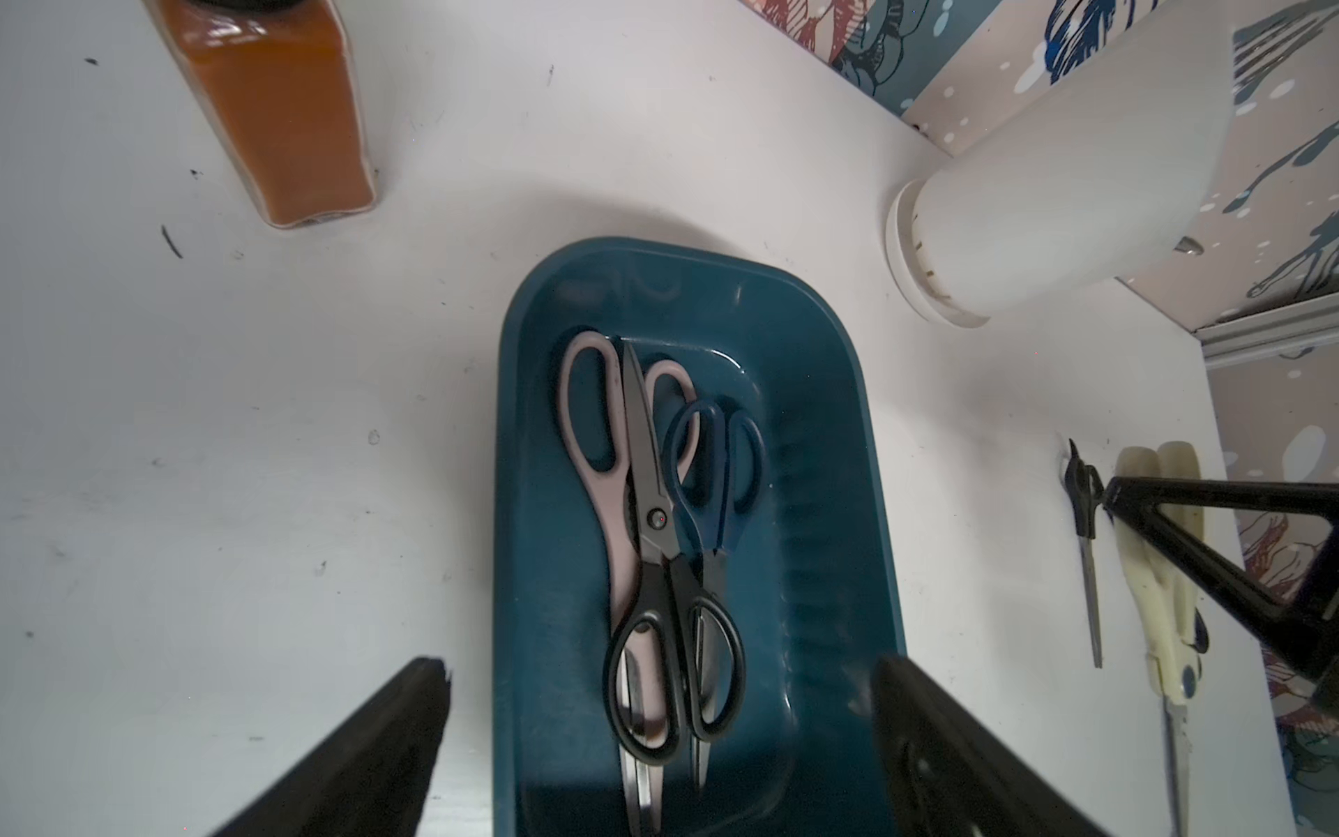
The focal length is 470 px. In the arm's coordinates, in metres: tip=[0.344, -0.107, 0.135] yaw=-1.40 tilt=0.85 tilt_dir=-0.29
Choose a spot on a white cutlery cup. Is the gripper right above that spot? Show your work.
White cutlery cup: pixel (1052, 204)
Where the gripper would land: (536, 609)
Gap right in the picture ≈ 0.253 m
Gap up in the picture ≈ 0.196 m
Picture right, in the arm's axes = (cos(yaw), sin(yaw)) = (cos(-1.40), sin(-1.40)) = (0.170, -0.985)
Picture up, in the arm's axes = (-sin(yaw), cos(yaw)) = (0.985, 0.170)
Move = gap right × picture right + gap up × picture up = 0.253 × (0.170, -0.985) + 0.196 × (0.985, 0.170) = (0.236, -0.216) m
Target = tip + move = (0.344, -0.107) + (0.236, -0.216) = (0.580, -0.323) m
Length of the move = √(0.236² + (-0.216)²) = 0.320 m
Lined up (within 0.02 m)? 0.320 ≥ 0.02, so no
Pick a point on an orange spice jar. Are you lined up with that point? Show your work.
Orange spice jar: pixel (284, 125)
Where the gripper would land: (536, 609)
Gap right in the picture ≈ -0.100 m
Gap up in the picture ≈ 0.144 m
Picture right, in the arm's axes = (cos(yaw), sin(yaw)) = (cos(-1.40), sin(-1.40)) = (0.170, -0.985)
Picture up, in the arm's axes = (-sin(yaw), cos(yaw)) = (0.985, 0.170)
Move = gap right × picture right + gap up × picture up = -0.100 × (0.170, -0.985) + 0.144 × (0.985, 0.170) = (0.125, 0.123) m
Target = tip + move = (0.344, -0.107) + (0.125, 0.123) = (0.469, 0.016) m
Length of the move = √(0.125² + 0.123²) = 0.175 m
Lined up (within 0.02 m)? 0.175 ≥ 0.02, so no
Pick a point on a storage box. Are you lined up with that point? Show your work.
Storage box: pixel (819, 434)
Where the gripper would land: (536, 609)
Gap right in the picture ≈ 0.128 m
Gap up in the picture ≈ 0.073 m
Picture right, in the arm's axes = (cos(yaw), sin(yaw)) = (cos(-1.40), sin(-1.40)) = (0.170, -0.985)
Picture up, in the arm's axes = (-sin(yaw), cos(yaw)) = (0.985, 0.170)
Move = gap right × picture right + gap up × picture up = 0.128 × (0.170, -0.985) + 0.073 × (0.985, 0.170) = (0.094, -0.114) m
Target = tip + move = (0.344, -0.107) + (0.094, -0.114) = (0.438, -0.221) m
Length of the move = √(0.094² + (-0.114)²) = 0.148 m
Lined up (within 0.02 m)? 0.148 ≥ 0.02, so no
